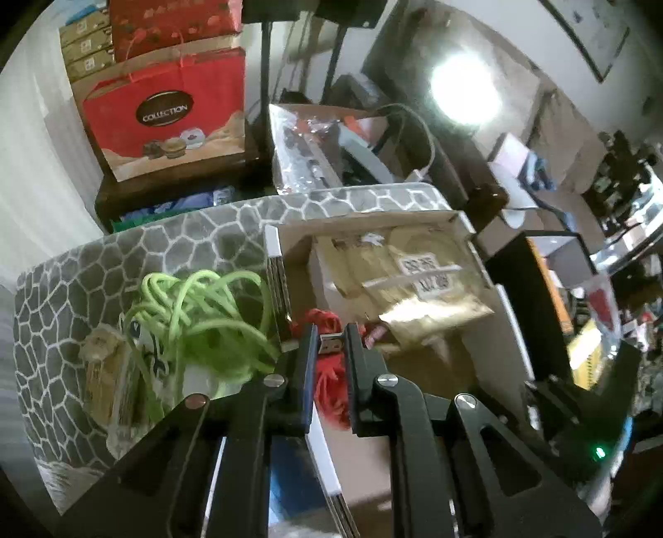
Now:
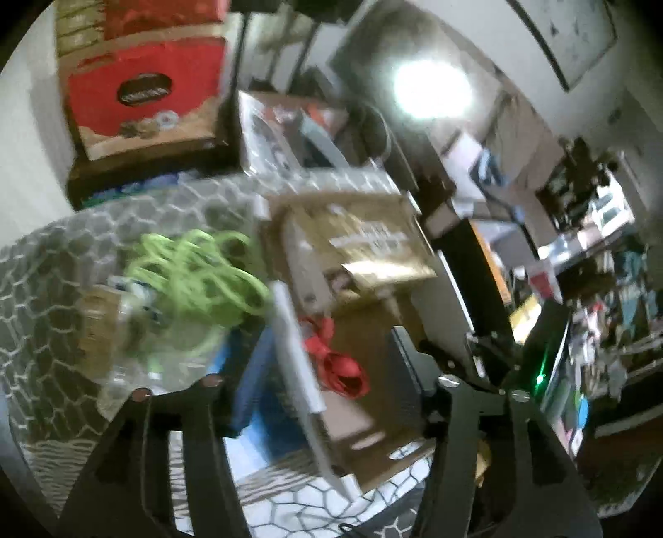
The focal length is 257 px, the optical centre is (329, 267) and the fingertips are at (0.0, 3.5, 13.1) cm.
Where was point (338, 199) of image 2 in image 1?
[375, 225]
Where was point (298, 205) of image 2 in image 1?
[324, 236]
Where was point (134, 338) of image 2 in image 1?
[139, 385]
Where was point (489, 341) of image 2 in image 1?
[548, 387]
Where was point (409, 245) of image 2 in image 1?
[462, 279]
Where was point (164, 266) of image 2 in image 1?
[162, 313]
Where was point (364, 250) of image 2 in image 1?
[407, 292]
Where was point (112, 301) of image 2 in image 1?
[114, 345]
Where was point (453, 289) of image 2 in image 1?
[512, 328]
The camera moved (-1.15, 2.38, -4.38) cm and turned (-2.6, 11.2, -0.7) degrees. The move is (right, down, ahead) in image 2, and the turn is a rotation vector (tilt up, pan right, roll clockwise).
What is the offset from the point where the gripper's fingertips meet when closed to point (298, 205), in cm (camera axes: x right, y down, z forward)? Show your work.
Same point in image 1: (324, 236)
Lens distortion: small
With the camera's turn undone = (324, 236) rotated by (2.6, -11.2, 0.7) degrees = (273, 223)
Disparity in x = 273 - 298 = -25 px
Pixels from centre = 273 - 329 = -56 px
Depth = (focal length × move right - pixels from centre × move ahead) / disparity = (257 × (-1.15) - (-56) × (-4.38)) / (-25) = (-295.55 - 245.28) / (-25) = -540.83 / (-25) = 21.6 cm
Right of the camera = (x - centre x) × depth / focal length = (298 - 329) × 21.6 / 257 = -2.6 cm
Down from the camera = (y - centre y) × depth / focal length = (205 - 267) × 21.6 / 257 = -5.2 cm
Offset = (right, down, depth) - fingertips = (-2.6, -5.2, 21.6) - (0.0, 3.5, 13.1) = (-2.6, -8.7, 8.5) cm
Would the fingertips close on that exact spot? no
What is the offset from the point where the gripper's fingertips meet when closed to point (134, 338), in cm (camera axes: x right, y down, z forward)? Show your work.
Same point in image 1: (139, 385)
Lens distortion: too large to triangulate
Depth by eye ≈ 15.1 cm
Right of the camera ≈ -15.1 cm
Down from the camera ≈ 5.5 cm
Offset = (right, down, depth) - fingertips = (-15.1, 5.5, 15.1) - (0.0, 3.5, 13.1) = (-15.1, 2.0, 2.0) cm
Would the fingertips close on that exact spot? no
